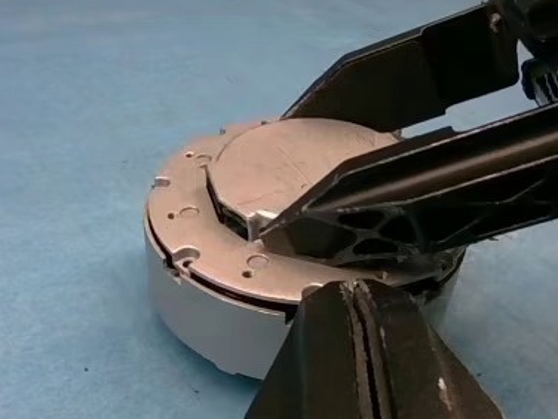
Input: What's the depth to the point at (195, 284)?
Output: 0.15 m
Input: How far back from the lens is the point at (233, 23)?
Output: 0.44 m
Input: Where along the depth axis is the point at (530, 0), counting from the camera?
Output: 0.12 m
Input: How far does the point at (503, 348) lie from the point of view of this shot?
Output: 0.19 m
